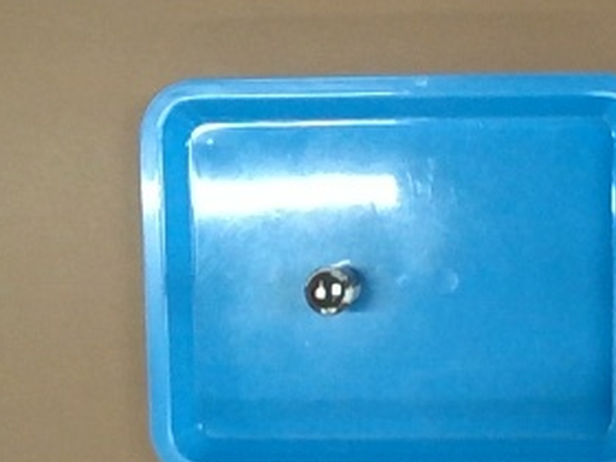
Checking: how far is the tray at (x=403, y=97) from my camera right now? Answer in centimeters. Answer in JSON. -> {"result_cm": 55.1}
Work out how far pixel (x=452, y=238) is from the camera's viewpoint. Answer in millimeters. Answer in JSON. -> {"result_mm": 571}
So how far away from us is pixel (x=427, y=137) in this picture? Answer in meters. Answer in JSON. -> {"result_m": 0.573}
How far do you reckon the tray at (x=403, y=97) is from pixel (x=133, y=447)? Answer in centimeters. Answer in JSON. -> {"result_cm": 30.4}
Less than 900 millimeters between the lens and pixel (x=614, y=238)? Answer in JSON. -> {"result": true}
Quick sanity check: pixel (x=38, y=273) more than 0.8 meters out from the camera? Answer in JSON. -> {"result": false}
